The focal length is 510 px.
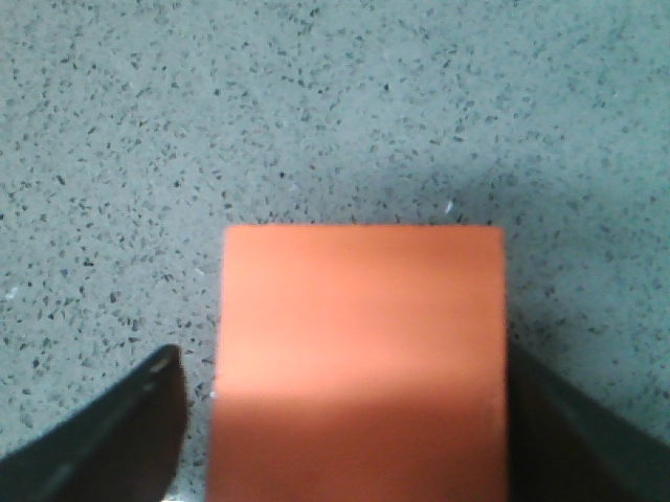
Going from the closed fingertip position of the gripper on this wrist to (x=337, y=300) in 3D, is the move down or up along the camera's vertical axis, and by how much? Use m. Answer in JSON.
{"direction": "up", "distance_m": 0.019}

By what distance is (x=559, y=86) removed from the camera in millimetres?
190

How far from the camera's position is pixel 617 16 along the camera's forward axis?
0.651 ft

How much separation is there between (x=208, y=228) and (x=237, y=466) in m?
0.090

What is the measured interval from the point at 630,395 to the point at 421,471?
0.324 feet

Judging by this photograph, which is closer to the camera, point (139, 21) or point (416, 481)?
point (416, 481)

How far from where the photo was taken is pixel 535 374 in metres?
0.094

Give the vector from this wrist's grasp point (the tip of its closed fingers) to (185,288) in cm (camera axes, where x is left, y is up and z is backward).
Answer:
(5.0, 1.6, -5.1)

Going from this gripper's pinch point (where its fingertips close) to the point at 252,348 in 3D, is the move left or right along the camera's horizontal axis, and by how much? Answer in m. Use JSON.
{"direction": "left", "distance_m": 0.019}

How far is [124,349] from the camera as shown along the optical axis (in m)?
0.162

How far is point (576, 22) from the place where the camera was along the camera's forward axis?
0.197 meters

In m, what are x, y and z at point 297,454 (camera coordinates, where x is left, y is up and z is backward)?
(0.007, -0.042, -0.102)

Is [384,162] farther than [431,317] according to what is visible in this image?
Yes

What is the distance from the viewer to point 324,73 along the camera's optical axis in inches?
7.41

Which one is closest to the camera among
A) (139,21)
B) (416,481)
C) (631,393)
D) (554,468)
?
(554,468)

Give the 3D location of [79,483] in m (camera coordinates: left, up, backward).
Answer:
(0.032, -0.032, -0.067)

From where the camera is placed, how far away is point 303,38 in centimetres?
19.2

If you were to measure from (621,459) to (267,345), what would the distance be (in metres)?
0.063

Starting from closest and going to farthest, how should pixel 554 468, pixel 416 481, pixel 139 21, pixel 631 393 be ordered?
pixel 554 468 < pixel 416 481 < pixel 631 393 < pixel 139 21

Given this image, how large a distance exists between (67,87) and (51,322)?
0.083 metres

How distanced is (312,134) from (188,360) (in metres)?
0.087

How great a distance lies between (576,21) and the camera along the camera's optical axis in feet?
0.647

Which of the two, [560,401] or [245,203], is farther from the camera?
[245,203]

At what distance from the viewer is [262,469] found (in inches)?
3.96

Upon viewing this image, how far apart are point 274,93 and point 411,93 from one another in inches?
1.95

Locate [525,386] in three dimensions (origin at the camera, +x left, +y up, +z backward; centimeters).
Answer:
(-3.4, -2.6, -9.2)

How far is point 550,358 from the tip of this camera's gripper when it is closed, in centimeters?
8.3
